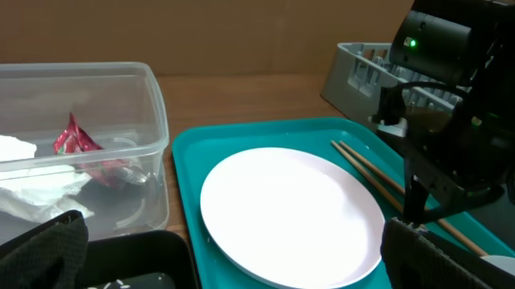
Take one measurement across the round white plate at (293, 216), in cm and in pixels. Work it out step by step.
Physical size ≈ 18.0 cm
Opposite edges: (203, 218), (383, 218)
Apparent size = 383 - 203 = 180 px
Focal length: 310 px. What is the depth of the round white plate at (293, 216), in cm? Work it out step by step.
Distance = focal length × physical size / apparent size = 310 × 18.0 / 180 = 31.0 cm
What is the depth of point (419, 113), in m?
0.32
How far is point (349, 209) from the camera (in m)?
0.33
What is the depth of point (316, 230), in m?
0.31
